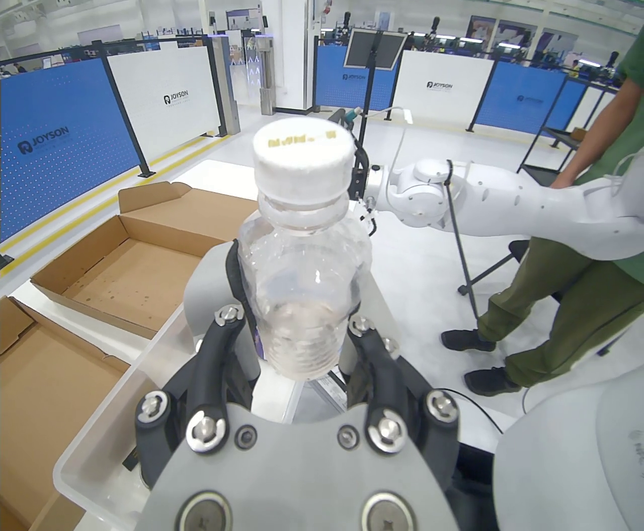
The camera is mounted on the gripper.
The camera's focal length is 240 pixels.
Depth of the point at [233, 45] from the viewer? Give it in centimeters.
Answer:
about 368.1 cm
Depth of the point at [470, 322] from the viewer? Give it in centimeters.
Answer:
about 132.0 cm
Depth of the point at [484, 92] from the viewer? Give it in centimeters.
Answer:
about 331.4 cm
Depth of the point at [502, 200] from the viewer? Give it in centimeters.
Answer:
about 34.4 cm
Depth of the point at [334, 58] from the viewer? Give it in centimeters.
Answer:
about 384.9 cm
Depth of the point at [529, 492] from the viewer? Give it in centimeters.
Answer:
about 24.2 cm
